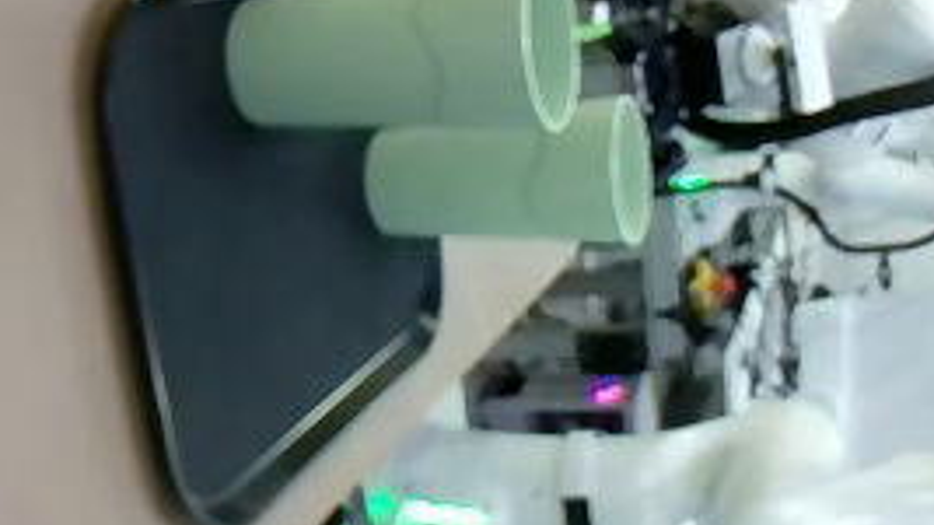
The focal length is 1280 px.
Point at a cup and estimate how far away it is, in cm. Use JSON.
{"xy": [480, 183], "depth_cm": 73.2}
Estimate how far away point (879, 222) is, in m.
2.419
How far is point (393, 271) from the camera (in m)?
0.805
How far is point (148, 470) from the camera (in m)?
0.544
